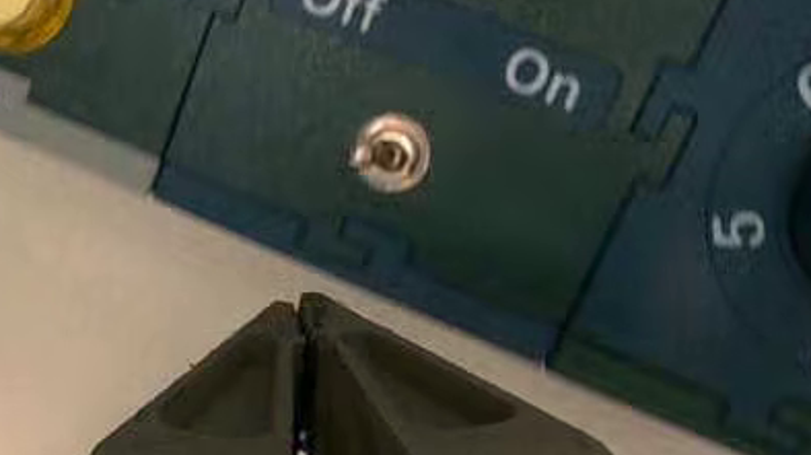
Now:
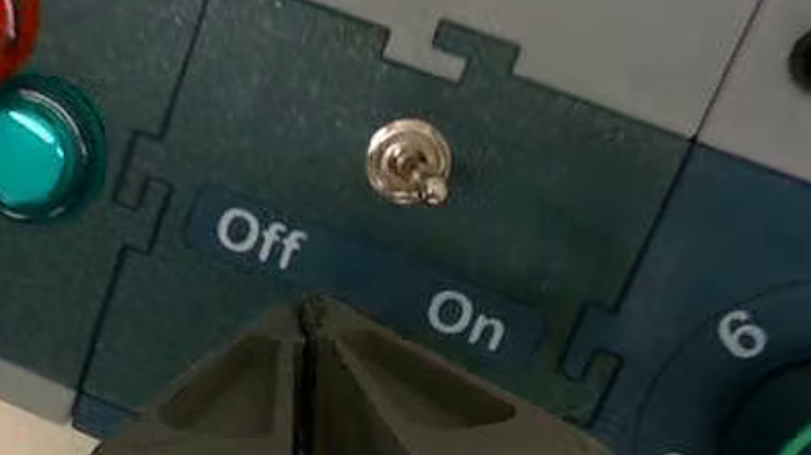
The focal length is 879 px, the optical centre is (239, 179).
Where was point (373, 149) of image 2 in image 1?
out of view
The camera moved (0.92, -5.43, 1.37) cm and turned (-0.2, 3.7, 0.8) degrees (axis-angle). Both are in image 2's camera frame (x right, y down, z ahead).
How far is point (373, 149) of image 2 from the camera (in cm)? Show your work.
Same point in image 1: out of view, so can't triangulate
Depth by eye ≈ 18.2 cm
